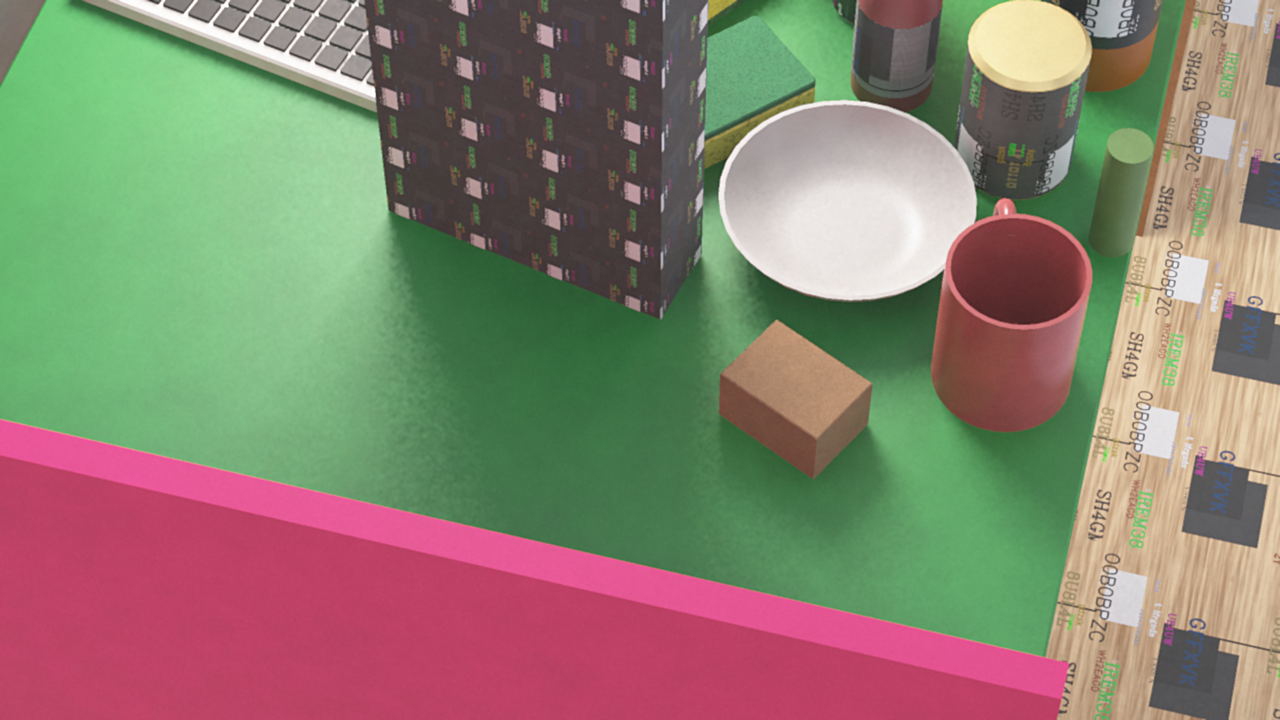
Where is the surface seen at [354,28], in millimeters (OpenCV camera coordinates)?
(-185, -215, 1856)

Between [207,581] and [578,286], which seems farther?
[578,286]

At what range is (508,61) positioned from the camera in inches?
63.39

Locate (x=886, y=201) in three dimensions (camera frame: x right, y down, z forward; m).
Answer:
(0.154, -0.099, 1.783)

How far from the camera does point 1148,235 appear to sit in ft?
8.716

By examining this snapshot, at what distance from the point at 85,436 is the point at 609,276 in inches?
12.78

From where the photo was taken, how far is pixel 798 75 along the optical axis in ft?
5.923

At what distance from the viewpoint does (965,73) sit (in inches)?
68.52

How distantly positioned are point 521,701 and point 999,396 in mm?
364

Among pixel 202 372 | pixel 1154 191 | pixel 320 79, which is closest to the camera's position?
pixel 202 372

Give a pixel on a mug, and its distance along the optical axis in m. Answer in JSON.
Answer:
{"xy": [1015, 290], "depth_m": 1.705}

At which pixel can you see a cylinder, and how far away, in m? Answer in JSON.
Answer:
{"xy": [1120, 192], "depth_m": 1.712}

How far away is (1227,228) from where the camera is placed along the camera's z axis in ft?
8.732

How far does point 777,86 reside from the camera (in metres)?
1.800

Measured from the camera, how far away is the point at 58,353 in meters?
1.719

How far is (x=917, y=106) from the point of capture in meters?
1.833

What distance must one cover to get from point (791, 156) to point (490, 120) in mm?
223
